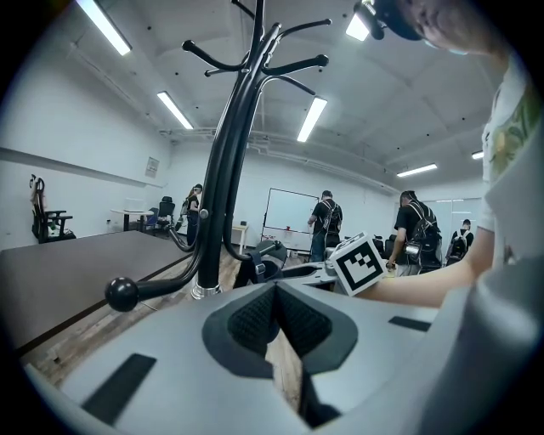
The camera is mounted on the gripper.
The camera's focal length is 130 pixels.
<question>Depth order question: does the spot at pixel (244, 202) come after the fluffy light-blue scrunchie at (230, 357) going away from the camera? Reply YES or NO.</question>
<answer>This photo doesn't show any fluffy light-blue scrunchie.</answer>
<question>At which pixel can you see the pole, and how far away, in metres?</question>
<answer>(222, 170), 0.16 m</answer>
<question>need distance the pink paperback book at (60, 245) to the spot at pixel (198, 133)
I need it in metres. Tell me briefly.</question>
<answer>I'd need a view that shows the pink paperback book, and this one doesn't.</answer>
